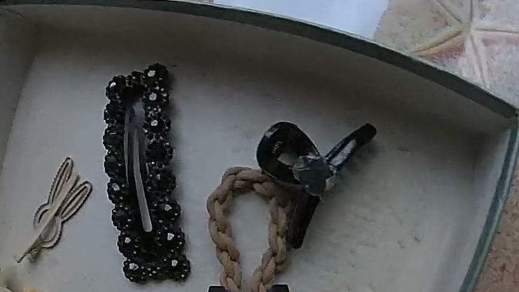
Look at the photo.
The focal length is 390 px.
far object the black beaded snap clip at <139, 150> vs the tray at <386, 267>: The black beaded snap clip.
